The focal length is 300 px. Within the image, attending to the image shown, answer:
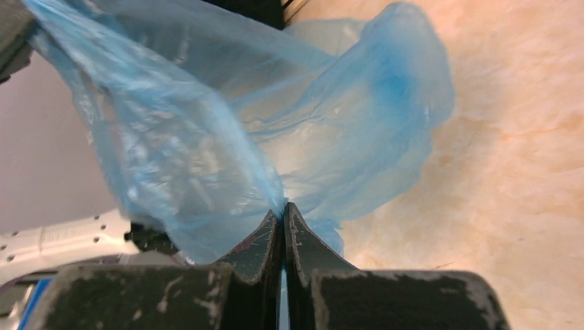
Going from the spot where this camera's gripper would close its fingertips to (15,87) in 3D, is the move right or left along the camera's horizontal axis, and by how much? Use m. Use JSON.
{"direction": "left", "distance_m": 0.497}

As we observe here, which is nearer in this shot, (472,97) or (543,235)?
(543,235)

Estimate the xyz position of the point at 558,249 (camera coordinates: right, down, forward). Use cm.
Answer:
(23.7, 7.4, 26.2)

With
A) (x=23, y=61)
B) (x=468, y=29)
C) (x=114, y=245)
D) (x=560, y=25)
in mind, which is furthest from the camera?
(x=114, y=245)

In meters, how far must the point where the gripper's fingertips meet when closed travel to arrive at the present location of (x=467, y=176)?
0.258

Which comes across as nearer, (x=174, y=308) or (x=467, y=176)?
(x=174, y=308)

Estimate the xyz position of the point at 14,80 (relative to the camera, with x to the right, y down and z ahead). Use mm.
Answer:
(-499, -155, 530)

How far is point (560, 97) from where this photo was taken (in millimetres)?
284

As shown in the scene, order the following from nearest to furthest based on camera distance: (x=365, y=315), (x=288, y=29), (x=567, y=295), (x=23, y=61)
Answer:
(x=365, y=315) → (x=23, y=61) → (x=567, y=295) → (x=288, y=29)

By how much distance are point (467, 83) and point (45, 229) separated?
588 millimetres

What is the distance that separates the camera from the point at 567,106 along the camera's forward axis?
27.9cm

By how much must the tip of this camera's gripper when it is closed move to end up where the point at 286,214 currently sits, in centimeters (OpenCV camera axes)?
(0.2, -0.1, -2.6)

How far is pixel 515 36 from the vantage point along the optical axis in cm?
31.8

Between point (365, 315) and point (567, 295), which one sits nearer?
point (365, 315)

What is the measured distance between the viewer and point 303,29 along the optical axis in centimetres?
52.2

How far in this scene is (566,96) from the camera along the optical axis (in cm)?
28.1

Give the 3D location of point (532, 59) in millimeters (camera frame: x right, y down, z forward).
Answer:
(249, -111, 304)

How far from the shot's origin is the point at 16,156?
0.563 m

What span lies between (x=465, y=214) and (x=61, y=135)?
728 mm

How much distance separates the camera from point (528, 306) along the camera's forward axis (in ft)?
0.875

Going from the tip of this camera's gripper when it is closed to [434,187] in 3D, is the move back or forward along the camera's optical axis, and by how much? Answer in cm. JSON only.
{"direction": "forward", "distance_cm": 18.8}

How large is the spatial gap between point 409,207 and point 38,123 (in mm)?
682

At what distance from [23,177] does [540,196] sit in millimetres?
823

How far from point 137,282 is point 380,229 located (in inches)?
14.26

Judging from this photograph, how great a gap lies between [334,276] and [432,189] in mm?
342

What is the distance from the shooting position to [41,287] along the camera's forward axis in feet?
2.490

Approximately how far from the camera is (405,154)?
352mm
